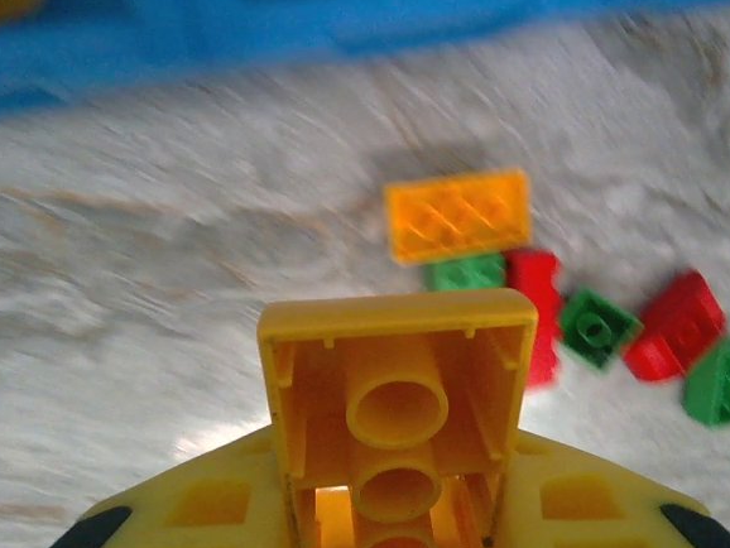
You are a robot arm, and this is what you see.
> Report the depth value at the spot at (426, 239).
A: 6 cm
B: 21 cm
C: 11 cm
D: 3 cm
B: 21 cm
> Compare the depth of the spot at (634, 365) and the spot at (17, 320). Which is farther?
A: the spot at (634, 365)
B: the spot at (17, 320)
A: the spot at (634, 365)
> Order the spot at (608, 197) and the spot at (484, 533) by distance to the camera: which is closest?
A: the spot at (608, 197)
B: the spot at (484, 533)
B: the spot at (484, 533)
> Say the depth of the spot at (313, 394).
A: 5 cm
B: 12 cm
C: 7 cm
C: 7 cm
> Estimate how far from the lens the spot at (723, 248) is.
A: 50 cm
B: 28 cm
B: 28 cm
